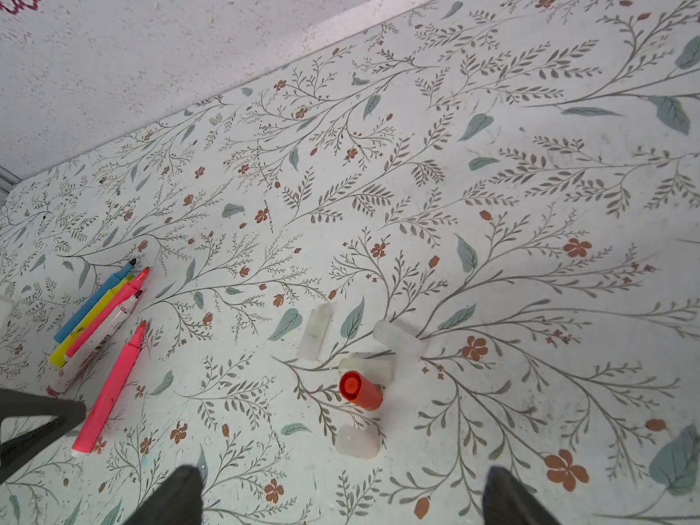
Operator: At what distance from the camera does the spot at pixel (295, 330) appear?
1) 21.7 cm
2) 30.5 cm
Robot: 2
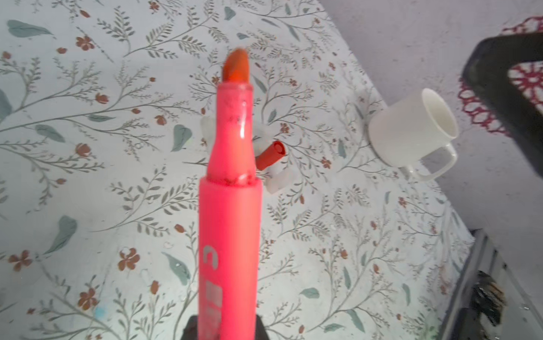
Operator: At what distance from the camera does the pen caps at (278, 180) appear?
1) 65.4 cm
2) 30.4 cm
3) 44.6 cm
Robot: 2
